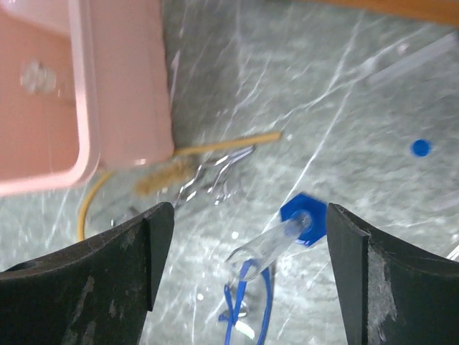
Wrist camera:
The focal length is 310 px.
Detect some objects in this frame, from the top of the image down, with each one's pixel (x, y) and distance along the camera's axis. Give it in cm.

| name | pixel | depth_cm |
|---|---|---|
| wooden stick | [260, 139] | 35.1 |
| blue round cap | [422, 147] | 29.8 |
| blue round cap | [317, 209] | 33.1 |
| clear plastic graduated cylinder | [247, 261] | 34.9 |

